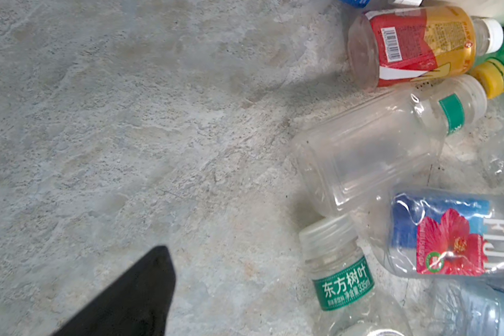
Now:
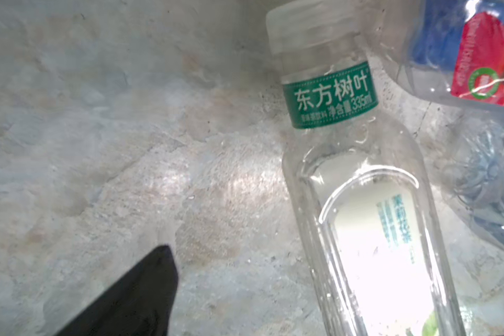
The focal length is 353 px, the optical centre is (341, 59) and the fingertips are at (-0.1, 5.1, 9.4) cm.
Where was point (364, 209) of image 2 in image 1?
out of view
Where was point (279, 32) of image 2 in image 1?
[308, 246]
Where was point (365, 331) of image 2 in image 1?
out of view
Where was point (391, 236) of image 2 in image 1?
out of view
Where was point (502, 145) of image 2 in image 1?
[460, 301]
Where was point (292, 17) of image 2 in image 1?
[316, 235]
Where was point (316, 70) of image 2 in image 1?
[334, 268]
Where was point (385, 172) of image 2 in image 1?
[385, 334]
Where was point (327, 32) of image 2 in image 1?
[338, 242]
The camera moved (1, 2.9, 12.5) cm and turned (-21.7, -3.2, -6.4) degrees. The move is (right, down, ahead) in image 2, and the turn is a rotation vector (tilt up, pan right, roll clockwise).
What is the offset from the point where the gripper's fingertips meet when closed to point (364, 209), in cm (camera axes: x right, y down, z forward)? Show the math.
In image 1: out of view, so can't triangulate
Estimated depth ≈ 13.2 cm
Right of the camera ≈ 0.8 cm
Down from the camera ≈ 5.2 cm
Offset = (right, down, depth) - fingertips = (0.8, 5.2, 13.2) - (-0.1, 5.1, 9.4) = (0.9, 0.1, 3.8) cm
Between the fingers? no
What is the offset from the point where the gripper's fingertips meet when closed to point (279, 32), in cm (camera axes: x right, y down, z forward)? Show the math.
In image 1: (308, 246)
Lens distortion: small, but non-square pixels can throw off triangulation
Estimated depth ≈ 14.3 cm
Right of the camera = (x - centre x) * depth / focal length = (279 - 341) * 14.3 / 353 = -2.5 cm
Down from the camera = (y - centre y) * depth / focal length = (32 - 59) * 14.3 / 353 = -1.1 cm
Offset = (right, down, depth) - fingertips = (-2.5, -1.1, 14.3) - (-0.1, 5.1, 9.4) = (-2.4, -6.2, 4.9) cm
Between the fingers? no
